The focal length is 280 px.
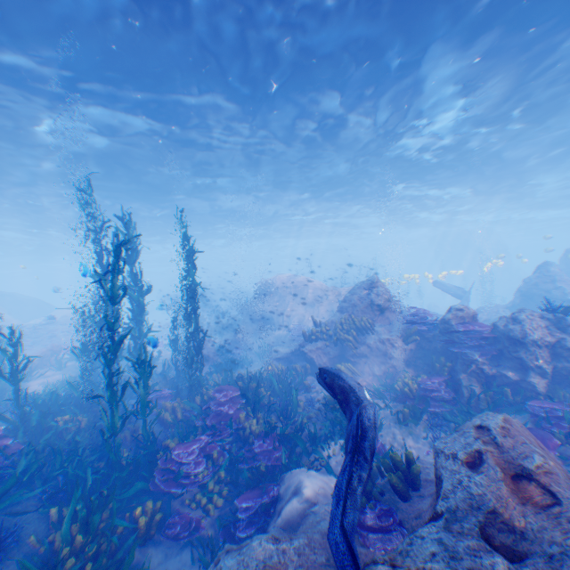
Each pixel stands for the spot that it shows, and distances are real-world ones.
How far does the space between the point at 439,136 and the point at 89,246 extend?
150 ft

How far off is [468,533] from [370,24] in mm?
12640

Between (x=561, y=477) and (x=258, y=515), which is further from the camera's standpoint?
(x=258, y=515)

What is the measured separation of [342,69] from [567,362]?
40.0 ft

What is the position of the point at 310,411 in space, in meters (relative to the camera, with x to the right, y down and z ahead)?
(0.86, 4.31, 9.69)

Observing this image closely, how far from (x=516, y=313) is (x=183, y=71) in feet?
45.7

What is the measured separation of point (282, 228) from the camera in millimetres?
38375

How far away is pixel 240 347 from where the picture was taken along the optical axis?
21953 millimetres

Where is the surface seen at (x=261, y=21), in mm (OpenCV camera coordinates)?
(-734, -8188, 8867)

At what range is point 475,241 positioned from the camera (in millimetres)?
47375

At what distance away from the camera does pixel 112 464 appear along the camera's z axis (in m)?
6.64

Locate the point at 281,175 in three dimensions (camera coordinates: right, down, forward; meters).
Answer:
(-0.23, -7.98, 20.67)

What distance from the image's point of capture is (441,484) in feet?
12.4

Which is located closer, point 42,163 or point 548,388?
point 548,388

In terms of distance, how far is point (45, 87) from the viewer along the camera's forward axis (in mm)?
10984

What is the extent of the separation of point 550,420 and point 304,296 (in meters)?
15.3

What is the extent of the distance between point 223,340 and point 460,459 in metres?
24.4

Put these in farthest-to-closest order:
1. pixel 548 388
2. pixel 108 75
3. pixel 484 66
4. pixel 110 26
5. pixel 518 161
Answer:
1. pixel 518 161
2. pixel 484 66
3. pixel 108 75
4. pixel 110 26
5. pixel 548 388

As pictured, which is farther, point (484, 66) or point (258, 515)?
point (484, 66)

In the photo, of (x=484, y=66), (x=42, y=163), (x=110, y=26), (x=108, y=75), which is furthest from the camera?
(x=42, y=163)

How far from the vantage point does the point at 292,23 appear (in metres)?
8.99

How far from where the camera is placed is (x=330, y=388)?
16.9 feet

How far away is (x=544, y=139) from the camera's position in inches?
699
